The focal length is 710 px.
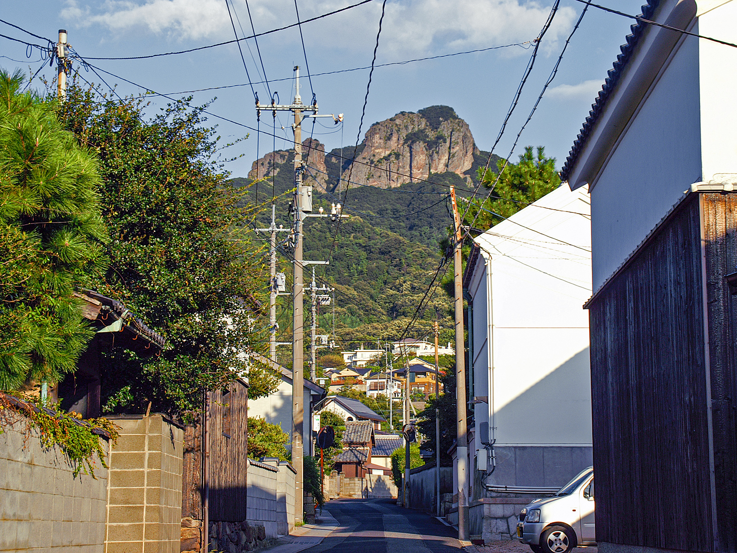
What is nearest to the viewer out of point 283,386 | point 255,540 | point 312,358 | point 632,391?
point 632,391

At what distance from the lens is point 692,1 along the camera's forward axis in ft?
23.1

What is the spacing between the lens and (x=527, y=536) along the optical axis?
12.9 metres

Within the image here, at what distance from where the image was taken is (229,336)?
1122 centimetres

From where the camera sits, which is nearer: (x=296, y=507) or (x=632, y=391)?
(x=632, y=391)

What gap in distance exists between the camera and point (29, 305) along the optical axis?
6656 millimetres

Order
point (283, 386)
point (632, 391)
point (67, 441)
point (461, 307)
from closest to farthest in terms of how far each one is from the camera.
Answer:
point (67, 441)
point (632, 391)
point (461, 307)
point (283, 386)

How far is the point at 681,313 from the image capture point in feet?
23.8

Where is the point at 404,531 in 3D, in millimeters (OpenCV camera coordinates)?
(1052, 7499, 21031)

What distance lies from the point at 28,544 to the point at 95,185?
381 cm

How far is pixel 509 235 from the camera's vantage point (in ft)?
63.7

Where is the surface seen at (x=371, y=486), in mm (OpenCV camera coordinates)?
(292, 17757, 60406)

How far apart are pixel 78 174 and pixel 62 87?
18.5 feet

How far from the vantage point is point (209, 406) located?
12875mm

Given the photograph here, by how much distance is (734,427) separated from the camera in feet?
20.7

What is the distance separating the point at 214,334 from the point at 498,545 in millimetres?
9528

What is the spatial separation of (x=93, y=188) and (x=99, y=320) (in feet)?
4.90

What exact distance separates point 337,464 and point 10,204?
53.8 m

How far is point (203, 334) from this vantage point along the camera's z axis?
35.0 ft

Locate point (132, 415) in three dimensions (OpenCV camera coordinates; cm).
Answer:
(-305, 180, 923)

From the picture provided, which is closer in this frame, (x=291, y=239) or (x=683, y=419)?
(x=683, y=419)

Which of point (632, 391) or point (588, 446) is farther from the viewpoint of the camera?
point (588, 446)

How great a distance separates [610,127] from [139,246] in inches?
275
